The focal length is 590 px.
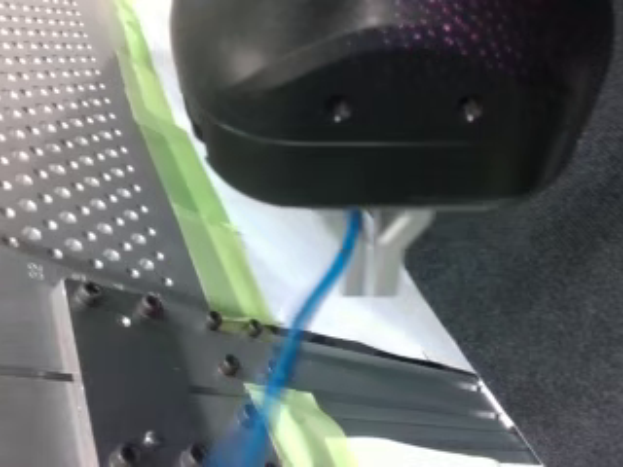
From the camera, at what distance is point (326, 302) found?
1.425ft

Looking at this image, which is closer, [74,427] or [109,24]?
[74,427]

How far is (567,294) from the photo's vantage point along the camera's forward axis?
1.789ft

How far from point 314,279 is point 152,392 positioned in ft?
0.716

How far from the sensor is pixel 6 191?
28.6cm

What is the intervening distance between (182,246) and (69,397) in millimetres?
143

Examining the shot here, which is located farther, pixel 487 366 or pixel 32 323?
pixel 487 366

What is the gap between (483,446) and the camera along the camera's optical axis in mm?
453

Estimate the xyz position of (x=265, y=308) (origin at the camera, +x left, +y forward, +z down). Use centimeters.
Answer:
(2.9, 36.8, 4.7)

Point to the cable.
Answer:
(304, 322)

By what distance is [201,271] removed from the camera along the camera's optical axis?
0.347 meters

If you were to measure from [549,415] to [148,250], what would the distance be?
0.384 metres

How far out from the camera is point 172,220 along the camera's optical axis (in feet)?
1.210

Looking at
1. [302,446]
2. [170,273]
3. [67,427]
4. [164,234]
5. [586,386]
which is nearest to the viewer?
[67,427]

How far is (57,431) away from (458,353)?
16.70 inches

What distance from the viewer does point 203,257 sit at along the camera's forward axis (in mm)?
361

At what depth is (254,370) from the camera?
12.24 inches

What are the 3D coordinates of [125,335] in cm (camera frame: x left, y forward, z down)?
(8.1, 26.0, 4.5)
